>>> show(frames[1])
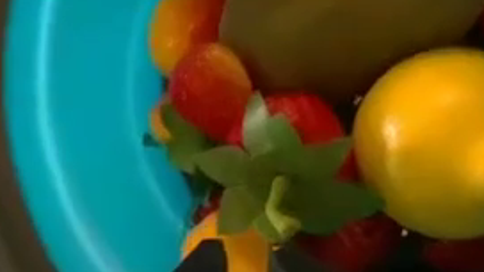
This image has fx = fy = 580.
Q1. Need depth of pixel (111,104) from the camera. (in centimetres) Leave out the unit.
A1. 18.3

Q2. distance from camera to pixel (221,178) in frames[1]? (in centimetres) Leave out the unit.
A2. 14.0

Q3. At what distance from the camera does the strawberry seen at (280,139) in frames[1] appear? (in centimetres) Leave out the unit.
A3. 12.9

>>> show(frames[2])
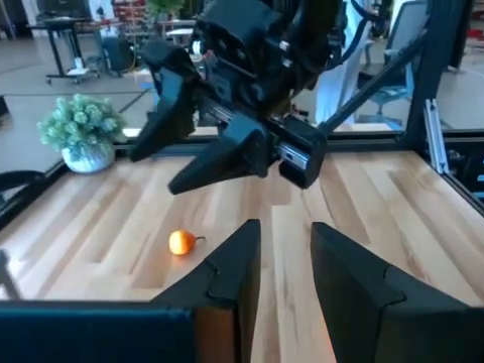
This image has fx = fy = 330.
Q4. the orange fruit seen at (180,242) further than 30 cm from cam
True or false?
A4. True.

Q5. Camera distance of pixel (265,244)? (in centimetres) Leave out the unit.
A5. 44.5

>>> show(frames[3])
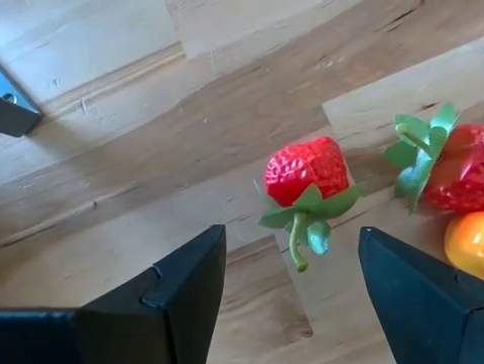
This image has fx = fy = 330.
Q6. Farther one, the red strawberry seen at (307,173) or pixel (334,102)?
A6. pixel (334,102)

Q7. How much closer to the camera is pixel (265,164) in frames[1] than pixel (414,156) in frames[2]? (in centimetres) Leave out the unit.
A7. 53.7

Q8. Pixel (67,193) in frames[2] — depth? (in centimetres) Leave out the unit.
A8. 60.2

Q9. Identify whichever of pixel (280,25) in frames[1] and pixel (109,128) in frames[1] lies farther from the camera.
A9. pixel (109,128) in frames[1]

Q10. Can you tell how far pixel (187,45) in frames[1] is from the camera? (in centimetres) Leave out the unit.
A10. 17.7

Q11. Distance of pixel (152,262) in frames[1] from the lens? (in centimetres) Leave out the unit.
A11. 16.3

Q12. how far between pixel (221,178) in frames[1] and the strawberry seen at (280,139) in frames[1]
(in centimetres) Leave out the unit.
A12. 1.9

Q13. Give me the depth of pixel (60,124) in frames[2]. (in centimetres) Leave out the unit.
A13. 59.3

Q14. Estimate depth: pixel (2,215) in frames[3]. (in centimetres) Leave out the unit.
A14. 15.9

